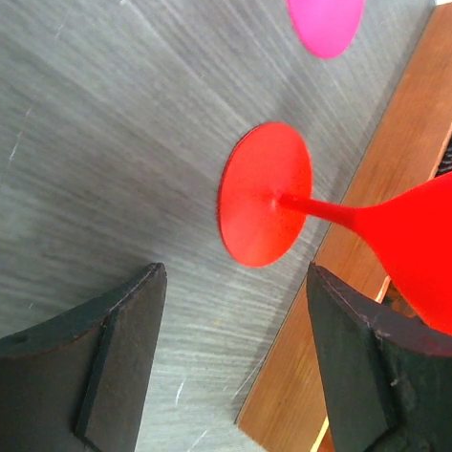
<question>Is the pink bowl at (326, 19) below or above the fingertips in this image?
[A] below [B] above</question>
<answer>B</answer>
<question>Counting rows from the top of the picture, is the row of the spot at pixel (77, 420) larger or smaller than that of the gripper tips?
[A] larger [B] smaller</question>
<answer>A</answer>
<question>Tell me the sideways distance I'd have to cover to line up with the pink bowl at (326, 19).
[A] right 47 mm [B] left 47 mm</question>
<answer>A</answer>
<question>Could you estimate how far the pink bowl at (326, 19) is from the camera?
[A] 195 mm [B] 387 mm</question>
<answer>A</answer>
